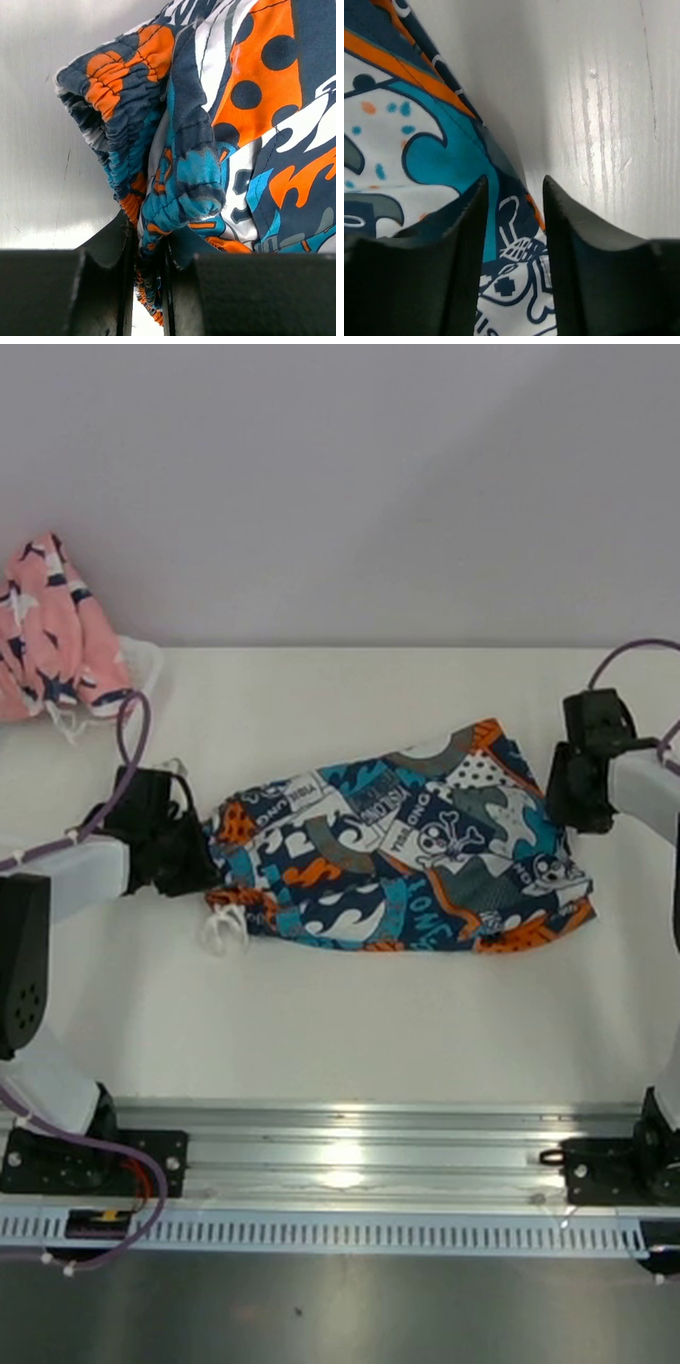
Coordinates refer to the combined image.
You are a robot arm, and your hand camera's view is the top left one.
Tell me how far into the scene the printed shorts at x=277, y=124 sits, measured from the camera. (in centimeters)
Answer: 15.3 centimeters
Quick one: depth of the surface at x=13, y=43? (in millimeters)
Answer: 112 millimeters
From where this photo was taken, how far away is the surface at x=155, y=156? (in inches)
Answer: 3.9 inches
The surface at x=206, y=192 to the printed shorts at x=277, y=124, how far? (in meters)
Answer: 0.094 meters
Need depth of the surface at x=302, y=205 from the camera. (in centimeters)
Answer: 19.6 centimeters
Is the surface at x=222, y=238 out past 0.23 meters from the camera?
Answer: no
